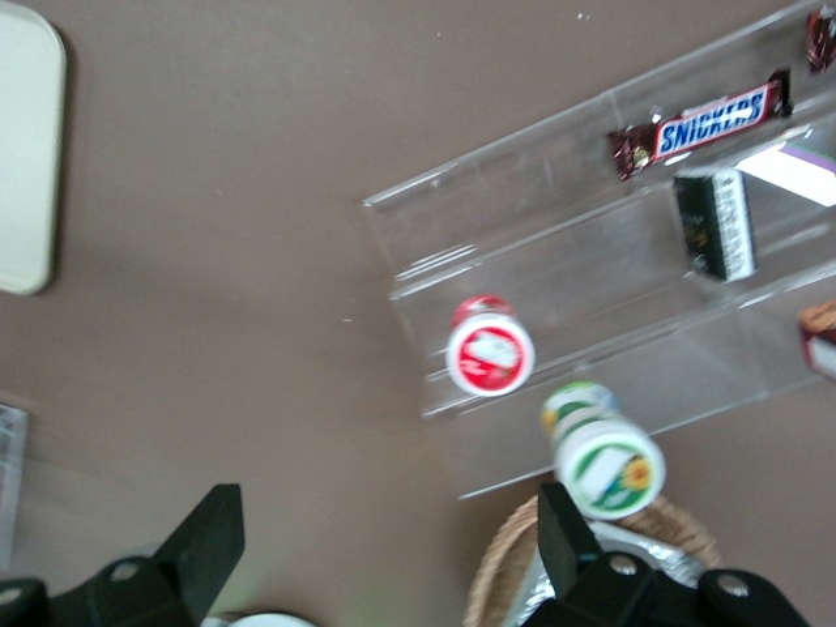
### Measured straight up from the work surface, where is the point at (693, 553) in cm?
5.0 centimetres

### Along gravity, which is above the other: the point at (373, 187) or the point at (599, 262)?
the point at (599, 262)

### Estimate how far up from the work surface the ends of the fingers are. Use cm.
35.3 centimetres

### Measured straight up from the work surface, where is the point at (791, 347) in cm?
14.6 centimetres

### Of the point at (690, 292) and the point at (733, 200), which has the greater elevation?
the point at (733, 200)

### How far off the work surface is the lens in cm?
48.9 centimetres

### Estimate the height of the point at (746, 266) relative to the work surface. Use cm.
14.3 centimetres

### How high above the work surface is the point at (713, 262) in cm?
13.5 centimetres

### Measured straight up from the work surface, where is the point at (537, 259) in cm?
8.7 centimetres

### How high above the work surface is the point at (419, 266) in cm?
0.0 centimetres

